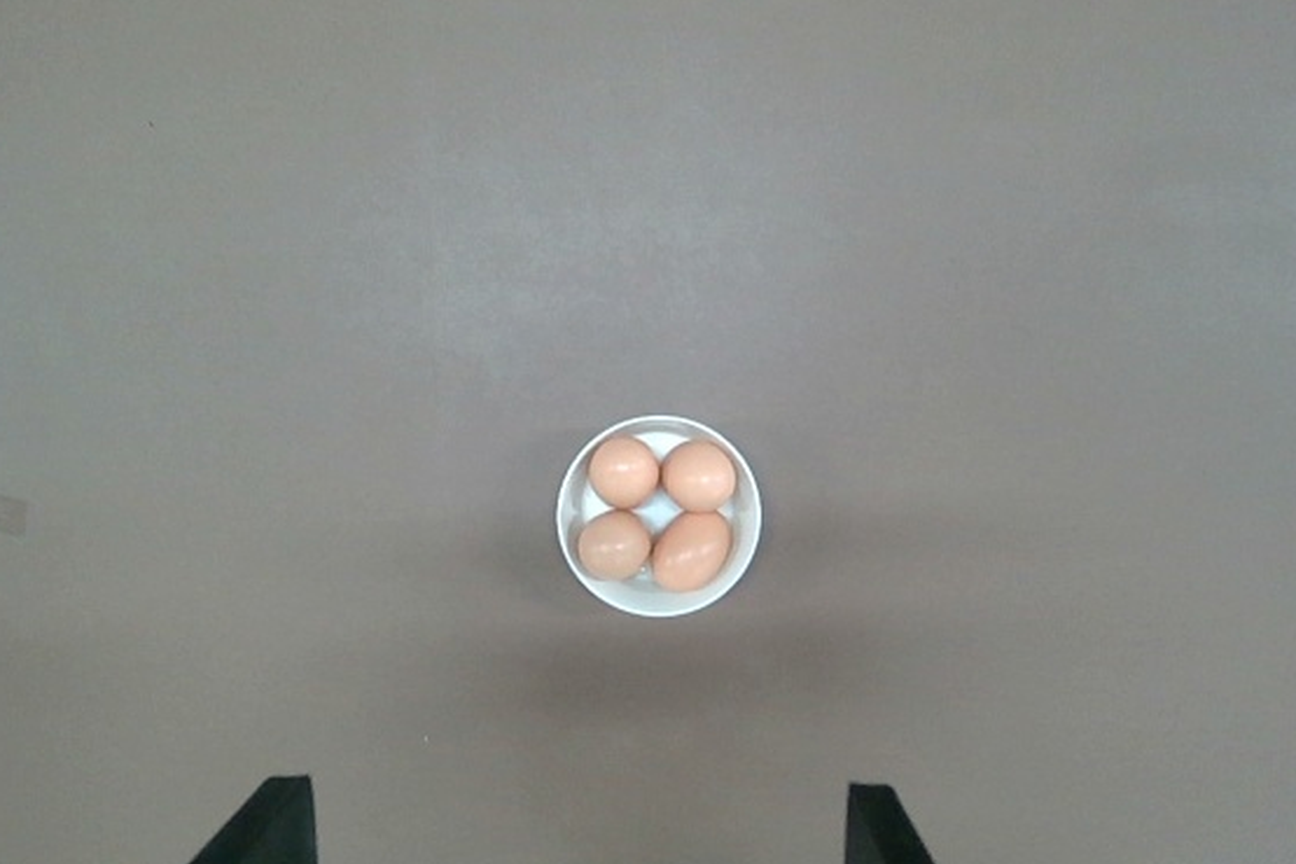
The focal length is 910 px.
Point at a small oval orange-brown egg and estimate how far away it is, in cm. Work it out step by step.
Pixel: (692, 549)
Opposite edges: (691, 512), (691, 589)
Size in the image = 589 − 512 = 77 px
Physical size ≈ 4.6 cm
Depth = focal length × physical size ÷ size in the image = 910 × 4.6 ÷ 77 = 54.4 cm
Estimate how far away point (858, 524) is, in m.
0.584
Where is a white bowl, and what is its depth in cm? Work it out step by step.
Pixel: (638, 596)
Opposite edges: (556, 516), (760, 516)
Size in the image = 760 − 556 = 204 px
Physical size ≈ 12.1 cm
Depth = focal length × physical size ÷ size in the image = 910 × 12.1 ÷ 204 = 54.0 cm
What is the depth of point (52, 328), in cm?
55.7
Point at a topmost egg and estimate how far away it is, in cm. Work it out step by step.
Pixel: (624, 468)
Opposite edges: (598, 447), (648, 496)
Size in the image = √((648 − 598)² + (496 − 447)²) = 70 px
Physical size ≈ 4.1 cm
Depth = focal length × physical size ÷ size in the image = 910 × 4.1 ÷ 70 = 53.3 cm
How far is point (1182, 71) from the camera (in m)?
0.554
